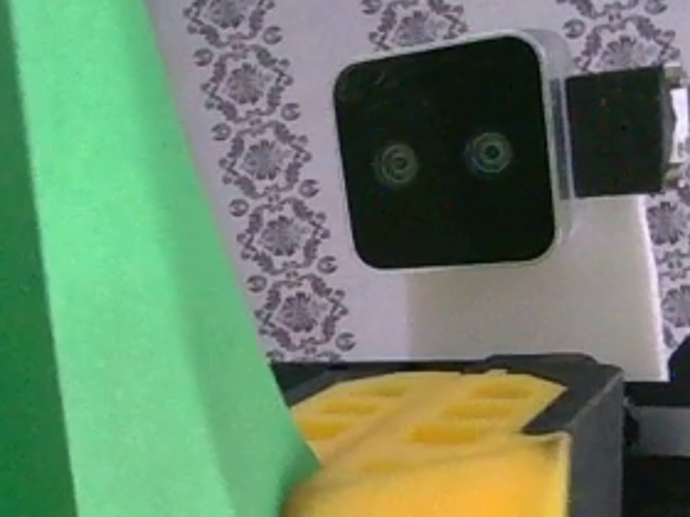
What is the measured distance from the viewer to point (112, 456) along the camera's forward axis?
7.9 centimetres

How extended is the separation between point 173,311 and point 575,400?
72 mm

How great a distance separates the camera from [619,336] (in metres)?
0.19

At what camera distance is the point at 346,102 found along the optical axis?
0.20 metres

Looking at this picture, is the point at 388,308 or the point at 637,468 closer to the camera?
the point at 637,468

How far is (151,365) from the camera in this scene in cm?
8.3

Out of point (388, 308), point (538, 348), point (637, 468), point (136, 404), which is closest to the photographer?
point (136, 404)

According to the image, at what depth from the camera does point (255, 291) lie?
737 millimetres

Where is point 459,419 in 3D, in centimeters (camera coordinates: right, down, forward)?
(1.6, 2.2, 13.4)

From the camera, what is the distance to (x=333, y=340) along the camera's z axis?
0.73 metres

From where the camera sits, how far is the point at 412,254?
0.20 meters

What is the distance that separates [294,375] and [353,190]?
1.55 inches

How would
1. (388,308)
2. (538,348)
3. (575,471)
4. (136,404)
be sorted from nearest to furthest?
(136,404), (575,471), (538,348), (388,308)

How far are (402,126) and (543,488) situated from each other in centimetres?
9.4

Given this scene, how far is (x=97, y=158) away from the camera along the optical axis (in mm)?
75

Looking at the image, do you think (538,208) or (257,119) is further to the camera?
(257,119)

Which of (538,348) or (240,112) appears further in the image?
(240,112)

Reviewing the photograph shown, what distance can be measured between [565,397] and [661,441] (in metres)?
0.05

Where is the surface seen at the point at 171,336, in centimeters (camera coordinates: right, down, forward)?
(-1.5, 0.7, 8.5)

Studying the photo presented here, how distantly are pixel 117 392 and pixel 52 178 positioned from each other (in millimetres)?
19

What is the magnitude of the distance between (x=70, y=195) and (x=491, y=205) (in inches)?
4.96

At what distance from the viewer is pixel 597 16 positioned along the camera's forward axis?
712 millimetres

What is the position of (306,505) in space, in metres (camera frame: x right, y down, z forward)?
(-0.004, 0.028, 0.109)
